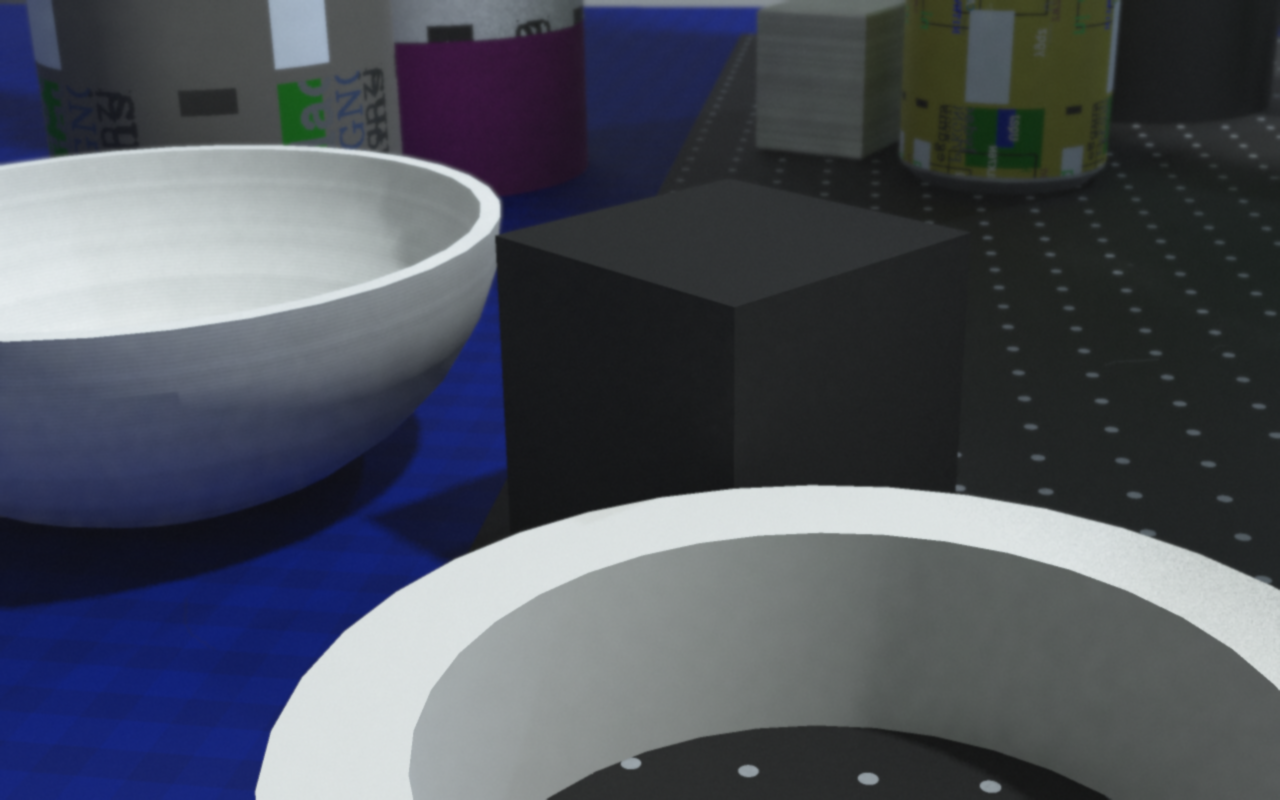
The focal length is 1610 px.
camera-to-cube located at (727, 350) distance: 184 mm
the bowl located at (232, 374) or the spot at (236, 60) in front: the bowl located at (232, 374)
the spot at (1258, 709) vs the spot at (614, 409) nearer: the spot at (1258, 709)
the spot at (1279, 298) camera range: 323 mm
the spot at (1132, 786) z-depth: 164 mm
